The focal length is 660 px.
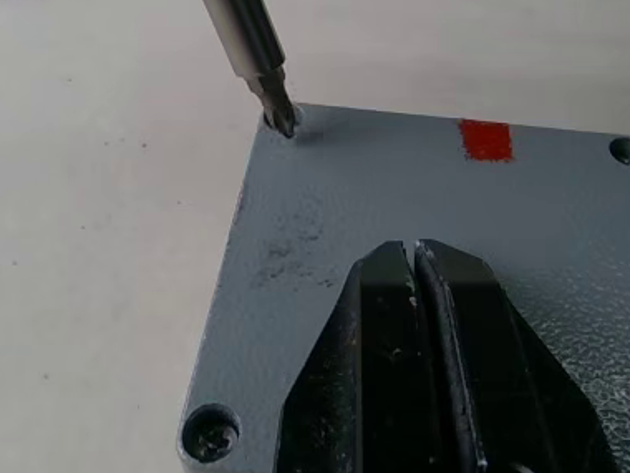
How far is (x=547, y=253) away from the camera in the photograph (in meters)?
0.110

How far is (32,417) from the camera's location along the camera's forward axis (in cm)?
14.8

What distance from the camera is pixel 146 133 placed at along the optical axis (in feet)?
0.654

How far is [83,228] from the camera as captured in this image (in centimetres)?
17.8

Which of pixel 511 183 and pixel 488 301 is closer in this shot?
pixel 488 301

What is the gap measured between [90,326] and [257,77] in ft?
0.263

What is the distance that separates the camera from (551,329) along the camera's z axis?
0.102 m

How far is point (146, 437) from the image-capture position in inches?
5.75

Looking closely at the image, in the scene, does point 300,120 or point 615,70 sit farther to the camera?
point 615,70

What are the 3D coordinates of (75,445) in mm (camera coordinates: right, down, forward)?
(-51, 45, 145)

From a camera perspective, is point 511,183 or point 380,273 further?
point 511,183

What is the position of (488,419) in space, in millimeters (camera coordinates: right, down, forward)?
(17, 17, 62)

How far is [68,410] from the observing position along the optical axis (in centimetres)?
14.9

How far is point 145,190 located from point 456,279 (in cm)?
12.1

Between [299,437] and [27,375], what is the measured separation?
0.110m

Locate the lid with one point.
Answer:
(484,244)

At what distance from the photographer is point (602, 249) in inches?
4.36

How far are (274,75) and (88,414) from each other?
87 mm
